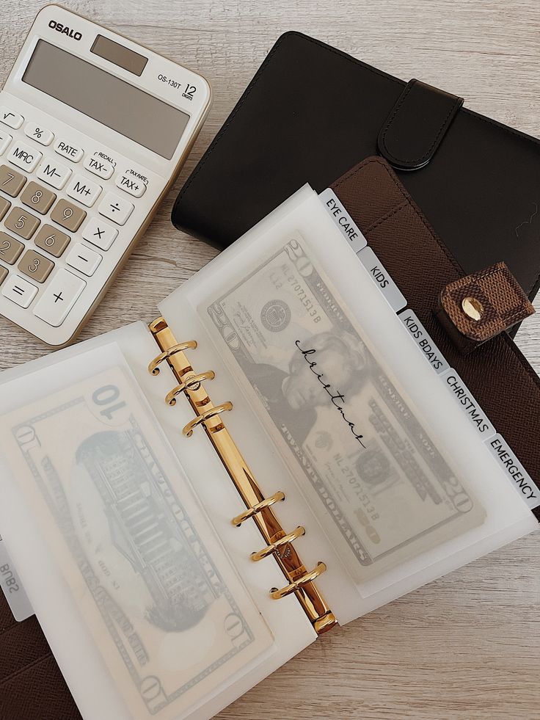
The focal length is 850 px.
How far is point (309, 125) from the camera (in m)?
0.45
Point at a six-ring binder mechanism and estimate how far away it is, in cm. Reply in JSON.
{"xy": [241, 478], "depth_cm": 38.9}
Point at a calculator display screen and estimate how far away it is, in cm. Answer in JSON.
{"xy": [106, 98], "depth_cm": 45.4}
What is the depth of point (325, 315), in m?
0.38
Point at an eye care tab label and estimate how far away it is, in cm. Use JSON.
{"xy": [343, 219], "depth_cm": 40.3}
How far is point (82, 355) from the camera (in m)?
0.40
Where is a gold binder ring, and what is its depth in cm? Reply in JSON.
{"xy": [298, 582], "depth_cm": 37.5}
